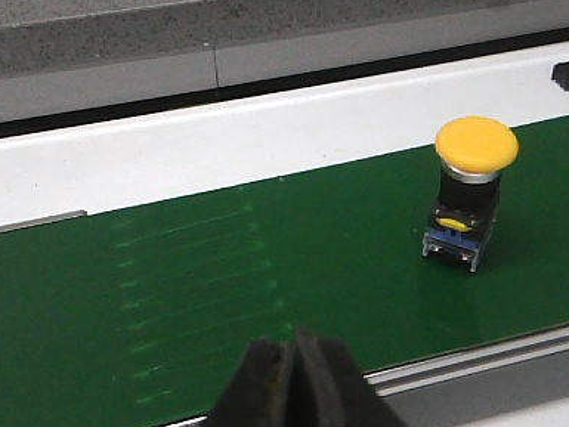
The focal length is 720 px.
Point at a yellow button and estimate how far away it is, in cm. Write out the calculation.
Location: (476, 144)
Edge pixels: (435, 144), (518, 144)
Size in pixels = 518 − 435 = 83 px
True size ≈ 3.5 cm
Distance from the camera = focal length × true size ÷ size in pixels = 720 × 3.5 ÷ 83 = 30.4 cm
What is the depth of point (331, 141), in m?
0.572
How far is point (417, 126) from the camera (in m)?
0.581
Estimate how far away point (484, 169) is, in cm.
31.2
